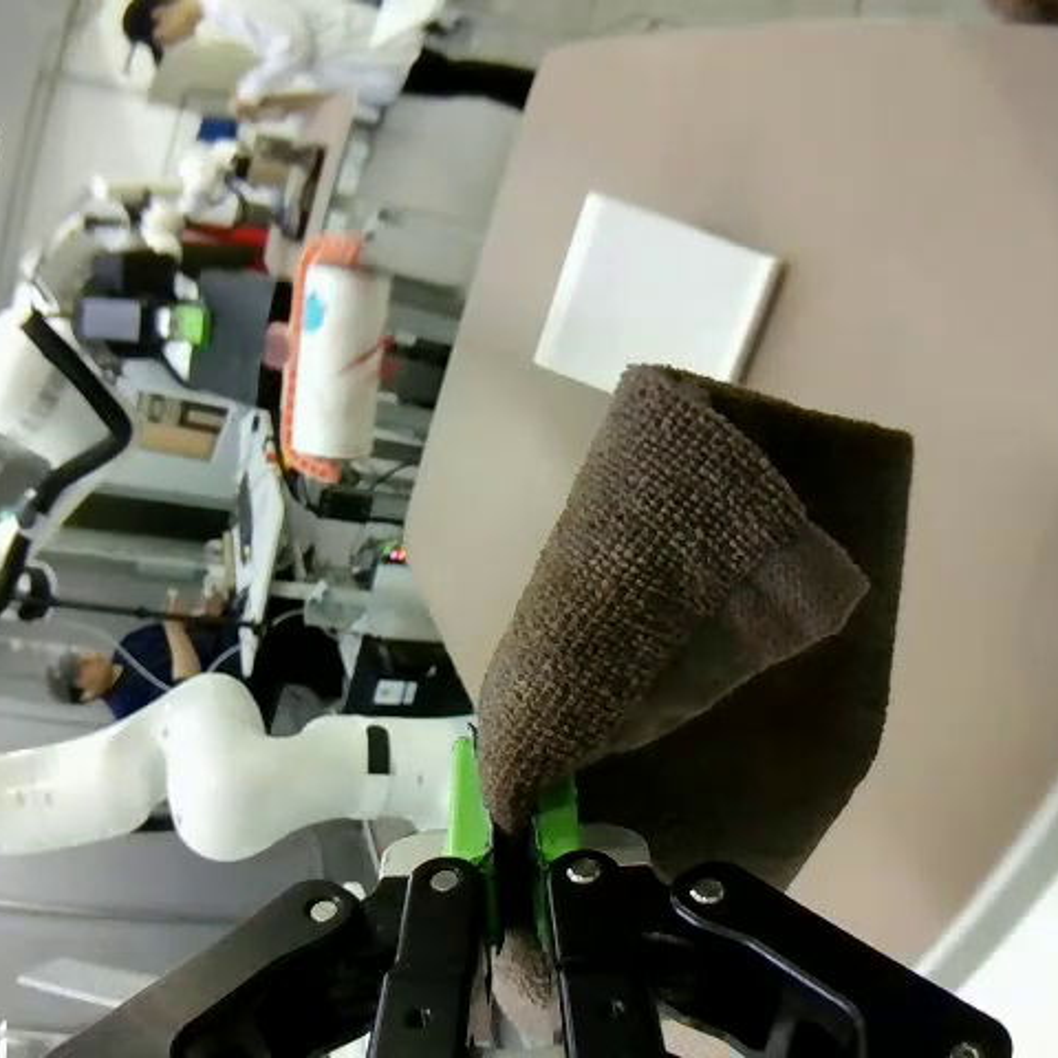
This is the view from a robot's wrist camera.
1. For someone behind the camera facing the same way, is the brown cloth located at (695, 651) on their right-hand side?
Yes
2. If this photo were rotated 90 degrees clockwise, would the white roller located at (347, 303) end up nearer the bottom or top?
Top
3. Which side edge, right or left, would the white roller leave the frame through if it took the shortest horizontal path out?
Left
